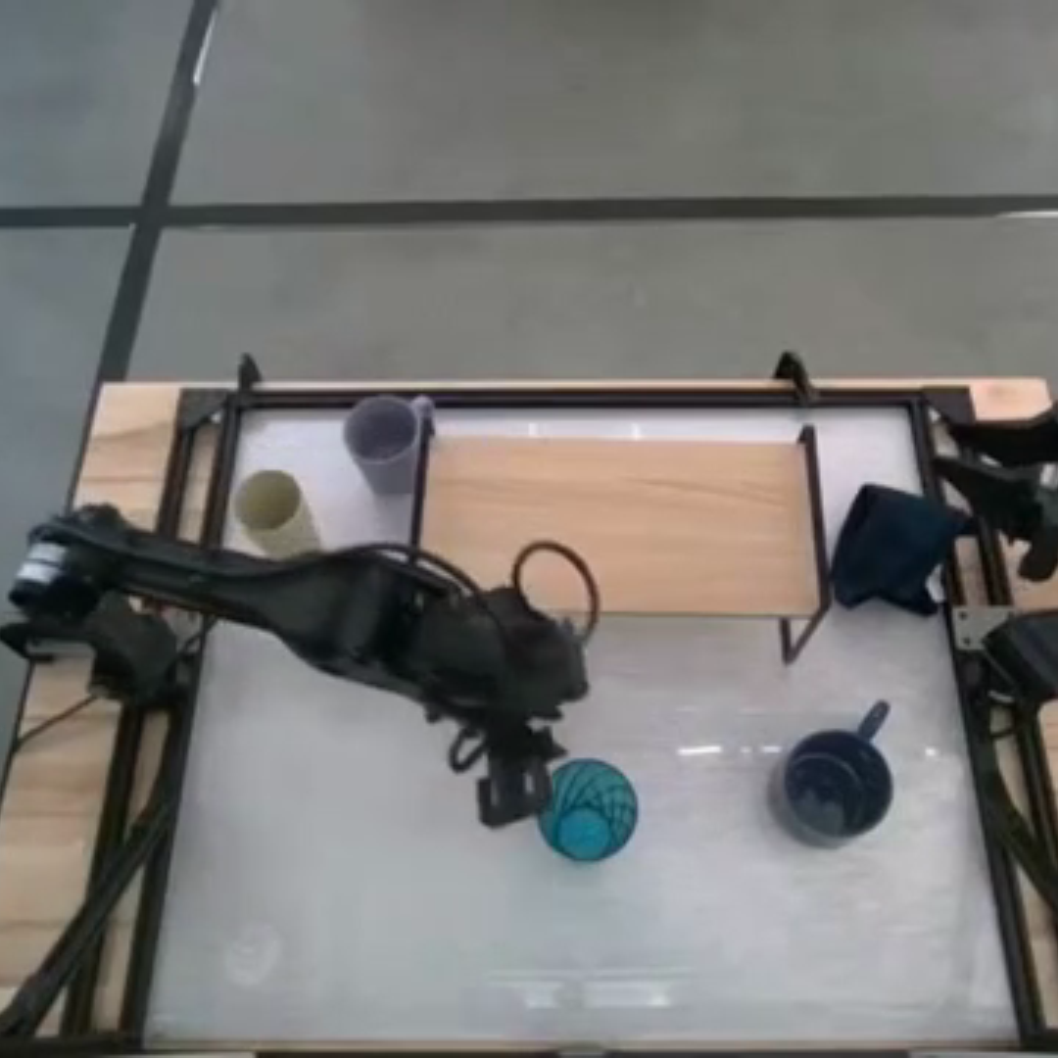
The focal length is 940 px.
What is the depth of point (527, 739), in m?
0.689
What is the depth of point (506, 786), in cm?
66.4
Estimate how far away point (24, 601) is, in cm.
67.7
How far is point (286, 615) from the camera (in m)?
0.580
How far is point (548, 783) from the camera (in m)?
0.662
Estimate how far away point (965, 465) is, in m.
0.660
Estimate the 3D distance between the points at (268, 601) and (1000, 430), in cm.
53.3
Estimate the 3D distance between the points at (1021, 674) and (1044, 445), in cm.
31.7
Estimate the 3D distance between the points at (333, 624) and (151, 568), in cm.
13.5
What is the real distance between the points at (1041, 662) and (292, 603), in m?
0.708
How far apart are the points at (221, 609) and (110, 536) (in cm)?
9.4
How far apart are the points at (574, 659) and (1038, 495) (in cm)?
33.3
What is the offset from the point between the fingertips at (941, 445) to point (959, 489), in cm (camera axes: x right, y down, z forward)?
0.3, 3.4, -2.3
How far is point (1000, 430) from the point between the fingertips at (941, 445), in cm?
4.4
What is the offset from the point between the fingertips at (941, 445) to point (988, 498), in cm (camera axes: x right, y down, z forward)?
1.9, 4.0, -3.5
